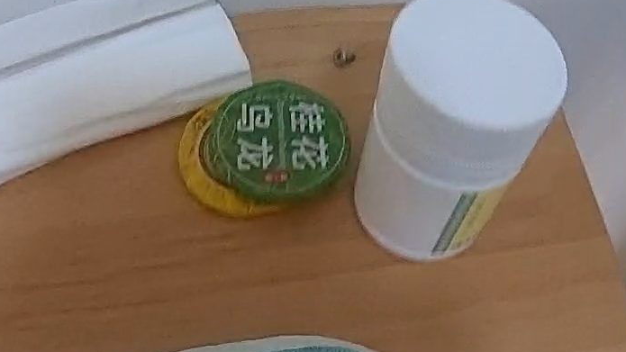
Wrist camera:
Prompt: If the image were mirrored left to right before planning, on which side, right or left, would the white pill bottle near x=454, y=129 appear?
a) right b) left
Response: b

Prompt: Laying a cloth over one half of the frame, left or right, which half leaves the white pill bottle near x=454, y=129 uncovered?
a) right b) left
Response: b

